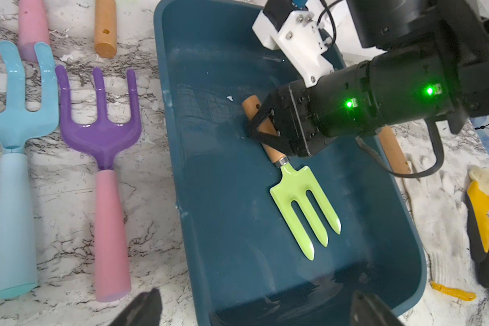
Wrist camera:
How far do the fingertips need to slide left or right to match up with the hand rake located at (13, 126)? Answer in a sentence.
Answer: Laterally, the hand rake located at (13, 126) lies away from the gripper tips by 0.216 m left.
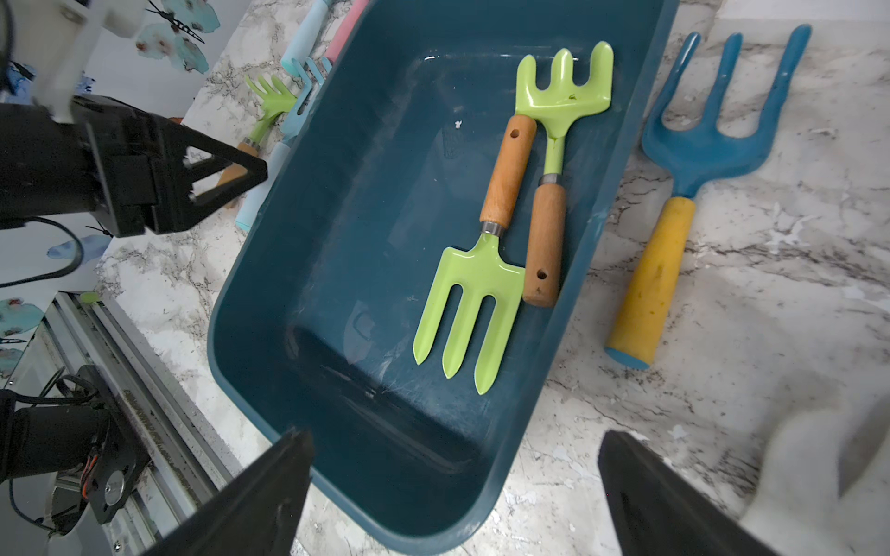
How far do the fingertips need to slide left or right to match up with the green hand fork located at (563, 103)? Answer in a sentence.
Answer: Laterally, the green hand fork located at (563, 103) lies away from the gripper tips by 0.082 m right.
